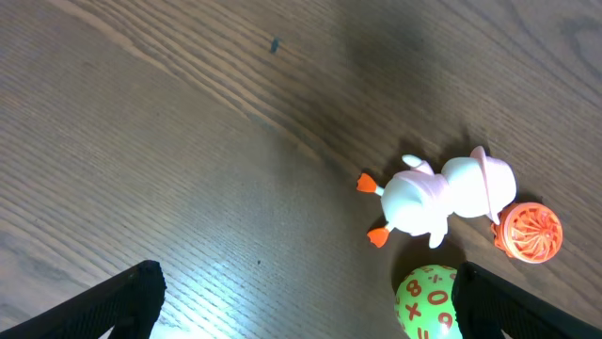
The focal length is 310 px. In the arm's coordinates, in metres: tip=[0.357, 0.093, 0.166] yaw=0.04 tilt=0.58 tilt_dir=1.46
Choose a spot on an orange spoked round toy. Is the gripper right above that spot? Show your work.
Orange spoked round toy: pixel (528, 232)
Going straight down, the gripper lands at: (282, 230)
Offset right in the image ~ 0.211 m
Offset up in the image ~ 0.002 m
Image right, in the arm's axes = (cos(yaw), sin(yaw)) = (cos(0.04), sin(0.04)) = (0.999, 0.040)
Image up, in the arm's axes = (-sin(yaw), cos(yaw)) = (-0.040, 0.999)
Move = offset right * image right + offset up * image up = 0.211 * (0.999, 0.040) + 0.002 * (-0.040, 0.999) = (0.211, 0.010) m
New position = tip + move = (0.357, 0.093) + (0.211, 0.010) = (0.568, 0.103) m
Distance to move = sqrt(0.211**2 + 0.010**2) = 0.211 m
Lined up (within 0.02 m)? 0.211 >= 0.02, so no
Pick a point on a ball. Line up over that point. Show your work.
Ball: pixel (425, 312)
Going straight down, the gripper lands at: (282, 230)
Offset right in the image ~ 0.102 m
Offset up in the image ~ -0.052 m
Image right, in the arm's axes = (cos(yaw), sin(yaw)) = (cos(0.04), sin(0.04)) = (0.999, 0.040)
Image up, in the arm's axes = (-sin(yaw), cos(yaw)) = (-0.040, 0.999)
Move = offset right * image right + offset up * image up = 0.102 * (0.999, 0.040) + (-0.052) * (-0.040, 0.999) = (0.104, -0.048) m
New position = tip + move = (0.357, 0.093) + (0.104, -0.048) = (0.461, 0.045) m
Distance to move = sqrt(0.104**2 + (-0.048)**2) = 0.115 m
Lined up already (within 0.02 m)? 0.115 >= 0.02, so no
